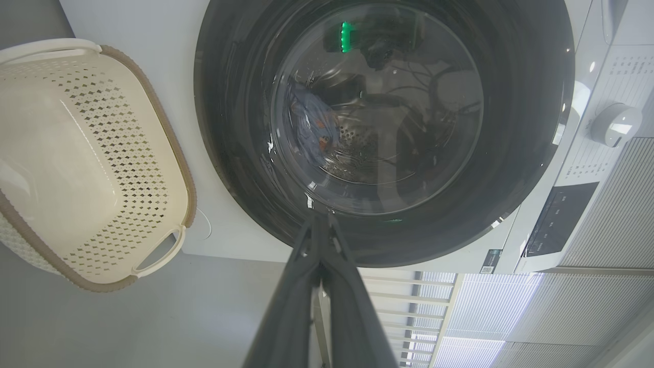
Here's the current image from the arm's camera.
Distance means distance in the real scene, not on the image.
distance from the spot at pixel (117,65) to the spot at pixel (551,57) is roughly 20.7 inches
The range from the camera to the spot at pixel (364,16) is 11.7 inches.
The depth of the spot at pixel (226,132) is 13.5 inches.
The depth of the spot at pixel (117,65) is 12.6 inches.
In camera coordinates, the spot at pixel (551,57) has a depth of 9.9 inches.
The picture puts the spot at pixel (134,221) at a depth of 15.8 inches.
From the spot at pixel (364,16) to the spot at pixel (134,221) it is 18.2 inches.
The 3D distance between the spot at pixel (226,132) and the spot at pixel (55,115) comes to 10.5 inches.
